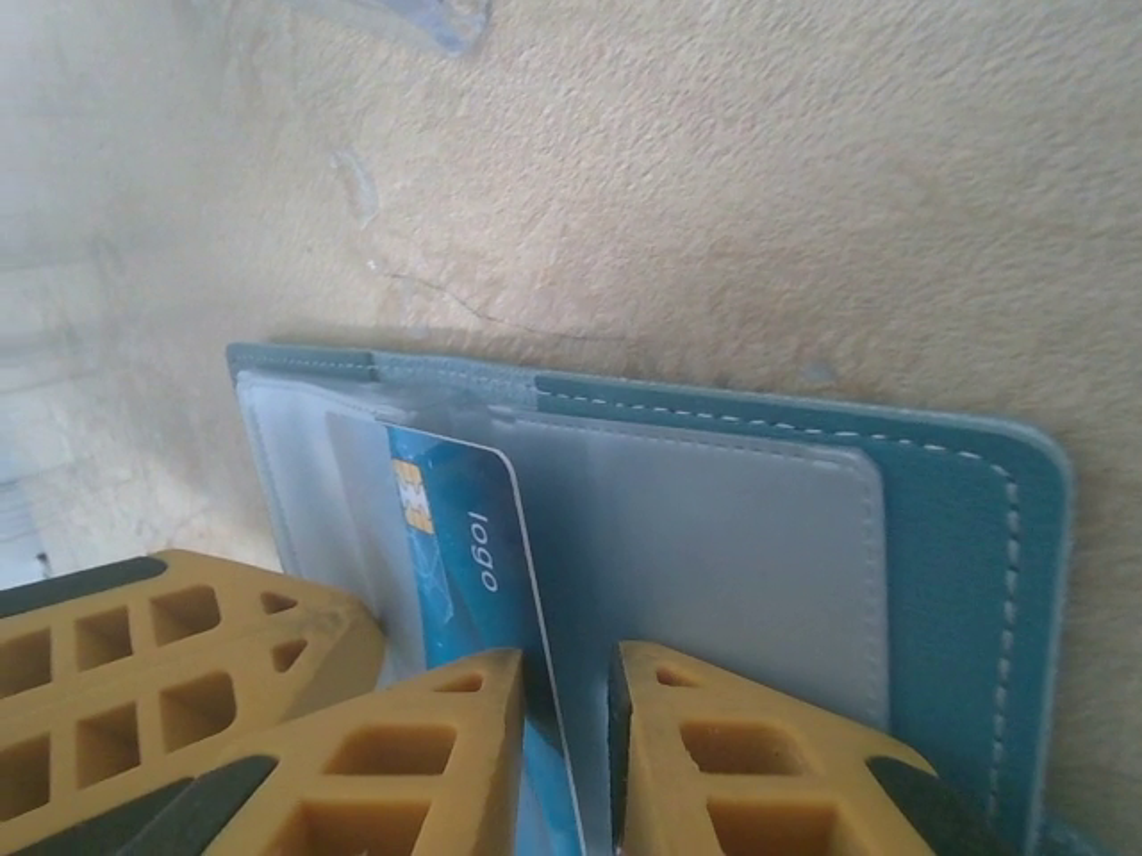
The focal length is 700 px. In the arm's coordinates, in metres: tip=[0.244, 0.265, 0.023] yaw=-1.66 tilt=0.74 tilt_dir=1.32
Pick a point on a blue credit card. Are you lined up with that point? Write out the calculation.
Blue credit card: at (457, 489)
Spot straight below the gripper: (580, 670)
Gap right in the picture ≈ -0.017 m
Gap up in the picture ≈ 0.024 m
Picture right, in the arm's axes = (cos(yaw), sin(yaw)) = (cos(-1.66), sin(-1.66)) = (-0.089, -0.996)
Picture up, in the arm's axes = (-sin(yaw), cos(yaw)) = (0.996, -0.089)
Move = gap right × picture right + gap up × picture up = -0.017 × (-0.089, -0.996) + 0.024 × (0.996, -0.089) = (0.025, 0.015) m
Target = tip + move = (0.244, 0.265) + (0.025, 0.015) = (0.269, 0.280) m
Distance to move = √(0.025² + 0.015²) = 0.029 m
Lined up (within 0.02 m)? 0.029 ≥ 0.02, so no
